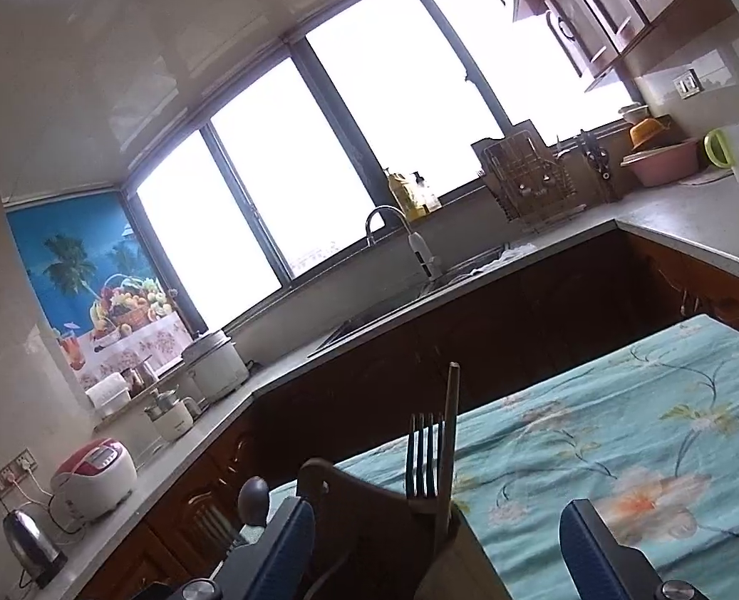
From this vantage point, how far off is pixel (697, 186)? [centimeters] 101.0
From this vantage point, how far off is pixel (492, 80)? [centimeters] 180.0
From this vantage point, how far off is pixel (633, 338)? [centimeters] 119.5
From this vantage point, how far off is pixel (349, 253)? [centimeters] 205.6
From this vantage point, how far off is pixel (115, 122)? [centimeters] 181.2
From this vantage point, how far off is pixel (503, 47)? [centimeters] 174.3
